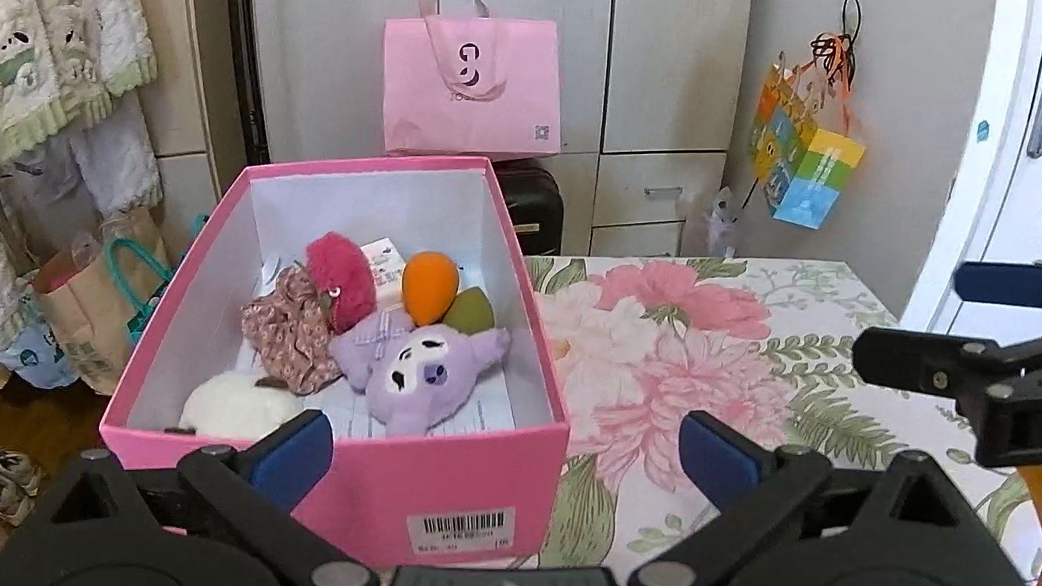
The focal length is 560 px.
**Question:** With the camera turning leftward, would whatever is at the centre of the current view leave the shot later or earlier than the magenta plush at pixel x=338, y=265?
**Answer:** earlier

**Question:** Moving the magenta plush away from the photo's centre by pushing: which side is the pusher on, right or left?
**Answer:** right

